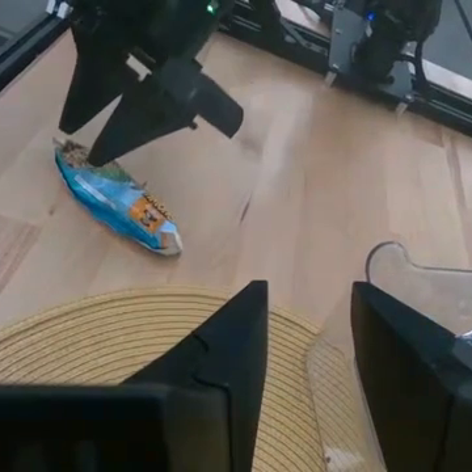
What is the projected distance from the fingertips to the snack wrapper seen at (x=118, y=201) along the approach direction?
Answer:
approx. 201 millimetres
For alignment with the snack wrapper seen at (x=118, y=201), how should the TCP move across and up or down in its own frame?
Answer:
121 millimetres left; 30 millimetres down
